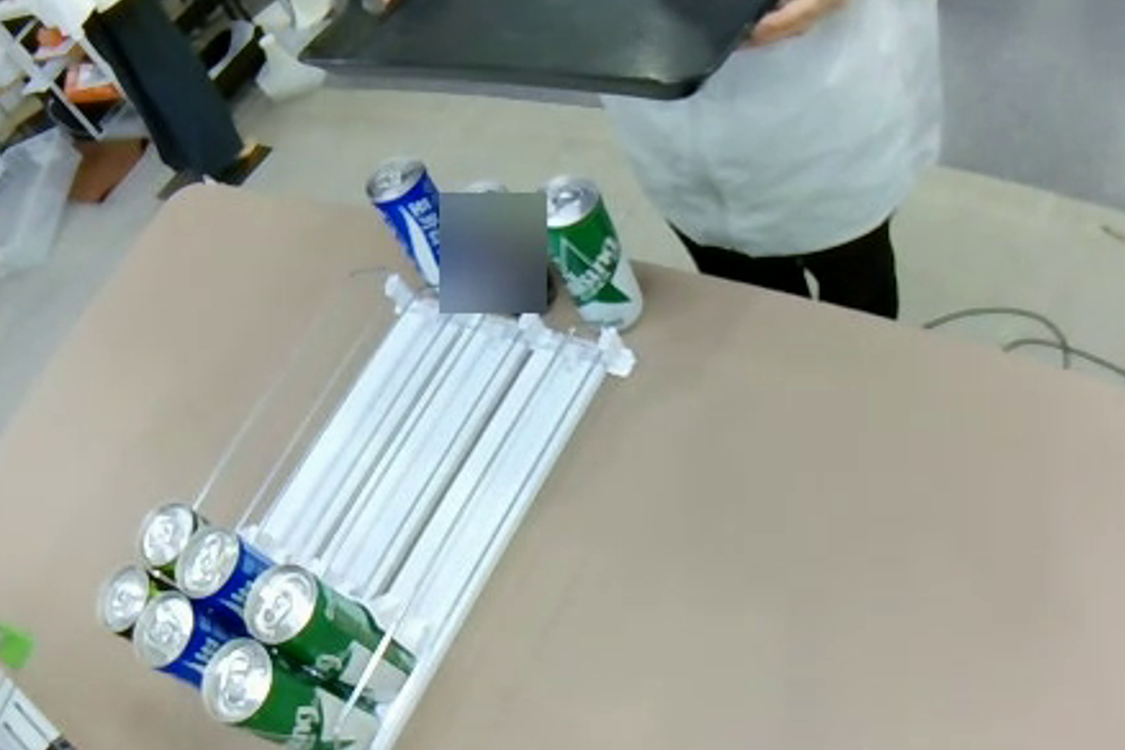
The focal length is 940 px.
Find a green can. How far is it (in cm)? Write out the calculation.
Position in the image: (589, 255)
Edges: (558, 268), (619, 241)
Apparent size = √((619 − 558)² + (268 − 241)²) = 67 px
True size ≈ 5.0 cm
Depth = focal length × true size ÷ apparent size = 940 × 5.0 ÷ 67 = 70.1 cm
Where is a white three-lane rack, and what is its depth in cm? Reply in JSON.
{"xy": [401, 497], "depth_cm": 71.7}
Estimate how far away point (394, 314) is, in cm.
82.3
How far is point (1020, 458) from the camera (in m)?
0.583
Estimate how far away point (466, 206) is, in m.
0.690
